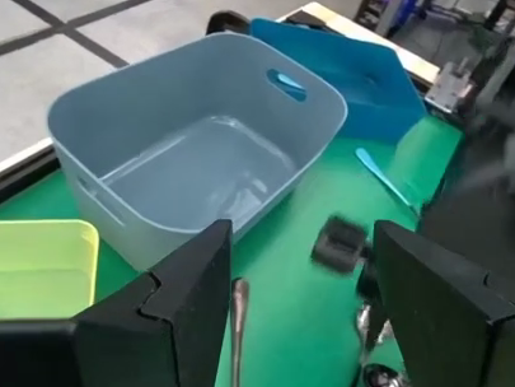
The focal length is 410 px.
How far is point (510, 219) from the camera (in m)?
0.178
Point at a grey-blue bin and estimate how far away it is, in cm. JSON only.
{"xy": [190, 143], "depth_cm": 50.8}
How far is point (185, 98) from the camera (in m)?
0.497
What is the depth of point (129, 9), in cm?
221.6
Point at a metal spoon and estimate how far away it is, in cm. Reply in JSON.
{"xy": [240, 288], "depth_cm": 39.4}
